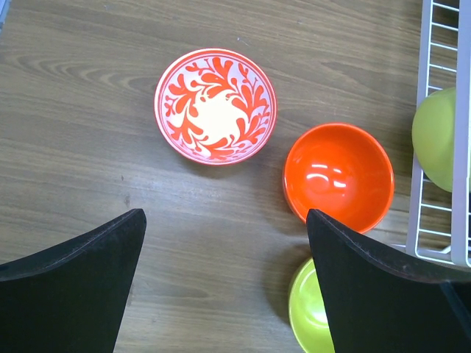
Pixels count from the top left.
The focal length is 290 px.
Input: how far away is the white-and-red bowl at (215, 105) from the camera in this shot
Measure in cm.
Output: about 31.2 centimeters
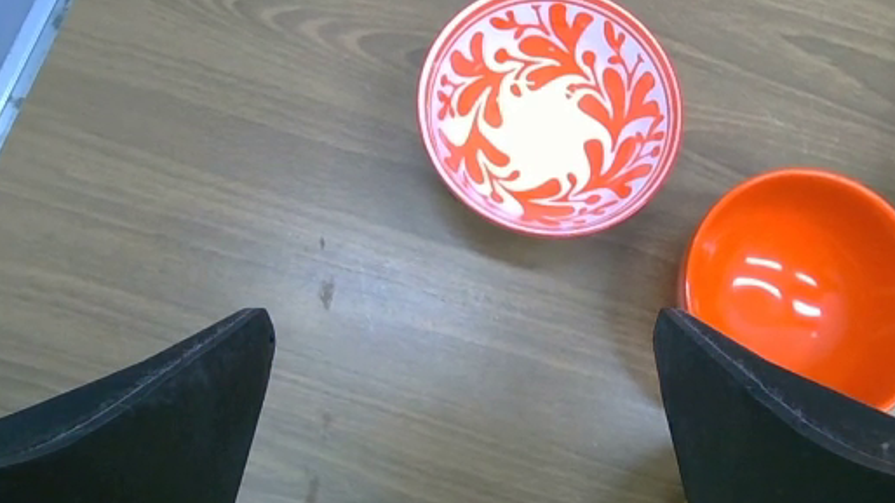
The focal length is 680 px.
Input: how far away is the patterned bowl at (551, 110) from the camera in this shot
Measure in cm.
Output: about 33.6 centimeters
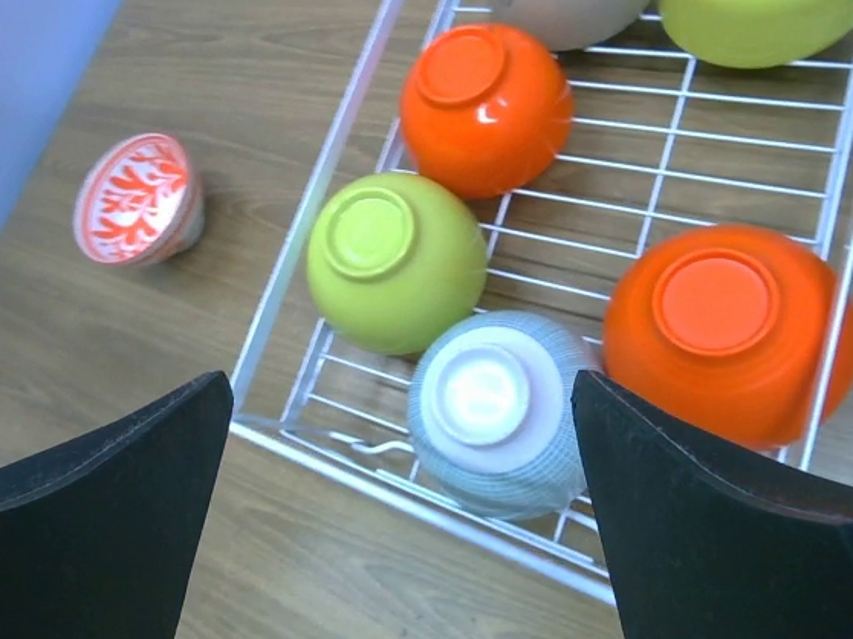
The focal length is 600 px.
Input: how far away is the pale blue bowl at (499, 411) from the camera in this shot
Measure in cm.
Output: about 27.1 centimeters
